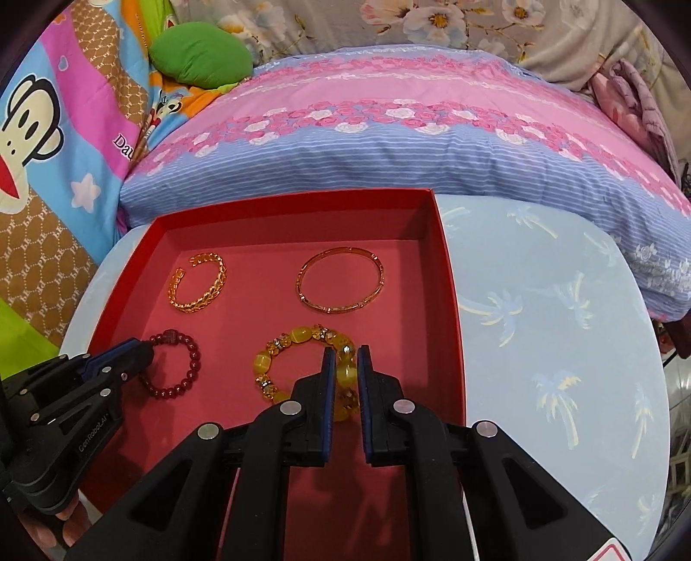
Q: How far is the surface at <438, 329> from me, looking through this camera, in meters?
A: 0.146 meters
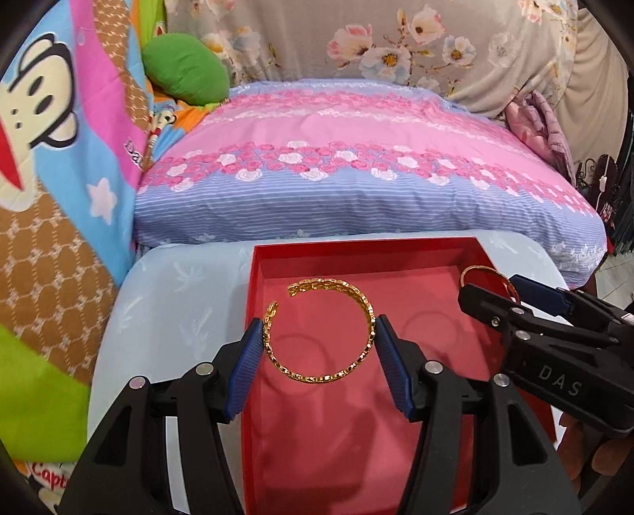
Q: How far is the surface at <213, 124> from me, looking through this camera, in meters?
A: 0.488 meters
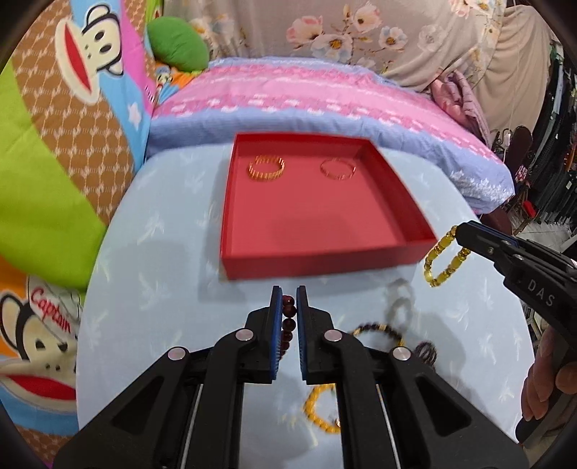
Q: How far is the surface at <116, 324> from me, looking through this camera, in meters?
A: 0.176 meters
